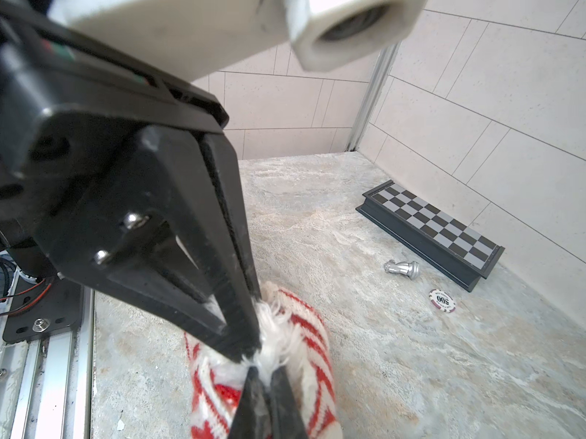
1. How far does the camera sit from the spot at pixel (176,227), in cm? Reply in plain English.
The distance from the camera to the spot at pixel (176,227) is 6.9 cm.
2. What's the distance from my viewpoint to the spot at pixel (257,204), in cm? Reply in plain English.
The distance between the lens and the spot at pixel (257,204) is 51.1 cm.
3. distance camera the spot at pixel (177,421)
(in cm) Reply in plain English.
The camera sees the spot at pixel (177,421) at a depth of 22.4 cm.
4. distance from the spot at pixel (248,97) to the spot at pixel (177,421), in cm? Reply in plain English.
The real-world distance between the spot at pixel (248,97) and the spot at pixel (177,421) is approximately 62.0 cm.
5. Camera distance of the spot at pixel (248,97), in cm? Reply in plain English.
From where the picture was taken, the spot at pixel (248,97) is about 62.5 cm away.
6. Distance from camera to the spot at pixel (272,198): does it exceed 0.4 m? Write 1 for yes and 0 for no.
1
